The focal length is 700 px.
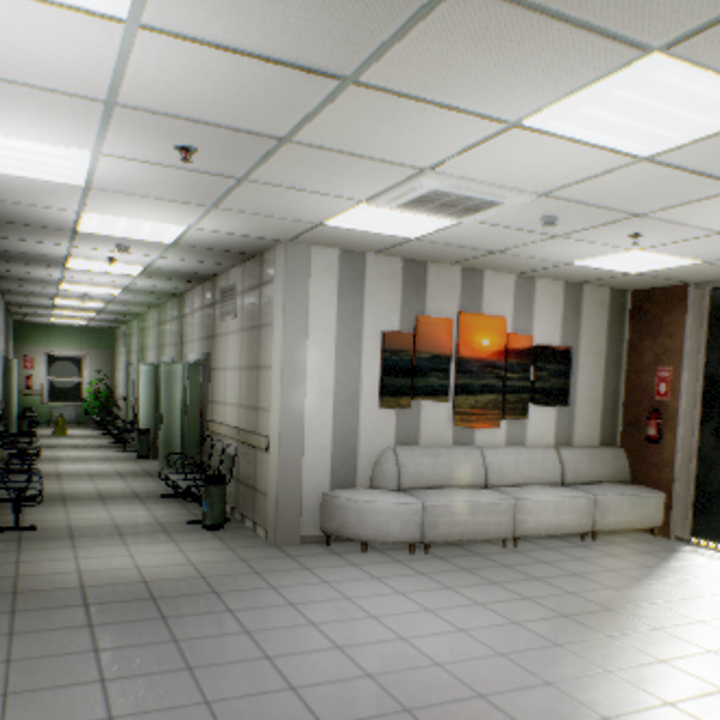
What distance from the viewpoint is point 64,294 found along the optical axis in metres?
14.1

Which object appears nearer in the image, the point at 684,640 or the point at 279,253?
the point at 684,640

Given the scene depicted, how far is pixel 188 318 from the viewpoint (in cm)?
1255

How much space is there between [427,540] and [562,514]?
1.85 metres

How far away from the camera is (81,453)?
15767mm

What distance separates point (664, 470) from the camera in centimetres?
886

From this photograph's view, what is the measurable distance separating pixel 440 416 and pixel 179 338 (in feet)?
21.2

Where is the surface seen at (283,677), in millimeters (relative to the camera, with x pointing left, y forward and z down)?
(462, 4084, 1957)

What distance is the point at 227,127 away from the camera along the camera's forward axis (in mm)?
4410

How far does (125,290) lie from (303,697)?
1026 centimetres

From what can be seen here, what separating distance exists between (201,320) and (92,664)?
7.78 m

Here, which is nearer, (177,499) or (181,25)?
(181,25)

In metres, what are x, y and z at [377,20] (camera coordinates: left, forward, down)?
(-0.08, 3.03, -1.36)

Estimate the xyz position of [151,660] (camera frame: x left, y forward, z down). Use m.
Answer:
(1.32, 4.30, 1.93)

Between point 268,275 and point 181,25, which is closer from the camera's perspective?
point 181,25

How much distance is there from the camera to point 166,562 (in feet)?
22.0

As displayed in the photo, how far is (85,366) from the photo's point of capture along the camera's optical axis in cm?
2366

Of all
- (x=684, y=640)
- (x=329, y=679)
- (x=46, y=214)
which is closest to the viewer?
(x=329, y=679)

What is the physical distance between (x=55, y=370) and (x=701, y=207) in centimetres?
2206

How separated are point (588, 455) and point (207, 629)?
237 inches

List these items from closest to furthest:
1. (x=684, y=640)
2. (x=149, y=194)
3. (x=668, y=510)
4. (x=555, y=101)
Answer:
(x=555, y=101)
(x=684, y=640)
(x=149, y=194)
(x=668, y=510)

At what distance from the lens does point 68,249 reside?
353 inches

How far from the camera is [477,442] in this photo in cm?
863
